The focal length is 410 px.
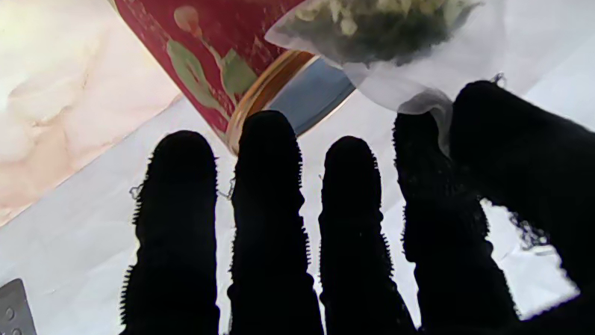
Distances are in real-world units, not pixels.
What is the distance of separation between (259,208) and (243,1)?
3.15 inches

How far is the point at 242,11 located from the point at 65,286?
38.9 cm

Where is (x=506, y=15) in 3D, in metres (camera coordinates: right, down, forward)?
(0.258, -0.187, 0.463)

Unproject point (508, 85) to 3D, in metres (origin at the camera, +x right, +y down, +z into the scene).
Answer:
(0.238, -0.092, 0.431)

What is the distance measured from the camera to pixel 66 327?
422 mm

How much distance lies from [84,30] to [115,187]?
0.623ft

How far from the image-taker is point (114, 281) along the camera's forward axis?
0.427m

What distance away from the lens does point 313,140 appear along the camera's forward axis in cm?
42.5

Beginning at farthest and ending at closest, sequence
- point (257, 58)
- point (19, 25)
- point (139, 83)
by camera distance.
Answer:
1. point (139, 83)
2. point (19, 25)
3. point (257, 58)

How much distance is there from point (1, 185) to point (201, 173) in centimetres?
37.2

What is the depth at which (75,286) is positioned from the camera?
1.414 feet

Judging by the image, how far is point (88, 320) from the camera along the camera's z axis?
42.1 centimetres

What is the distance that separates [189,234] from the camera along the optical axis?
100 mm

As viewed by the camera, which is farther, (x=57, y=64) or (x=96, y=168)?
(x=96, y=168)

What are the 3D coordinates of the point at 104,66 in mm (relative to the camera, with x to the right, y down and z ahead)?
(-158, -84, 350)

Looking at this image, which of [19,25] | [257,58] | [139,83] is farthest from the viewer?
[139,83]

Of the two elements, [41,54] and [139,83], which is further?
[139,83]

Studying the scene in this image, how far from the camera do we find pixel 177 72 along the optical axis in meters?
0.168

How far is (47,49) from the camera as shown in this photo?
0.299 m

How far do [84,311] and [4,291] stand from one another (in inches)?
3.35

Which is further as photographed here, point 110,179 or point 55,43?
point 110,179

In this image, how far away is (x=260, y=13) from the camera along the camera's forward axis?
0.143 meters

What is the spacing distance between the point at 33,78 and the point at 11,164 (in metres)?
0.103
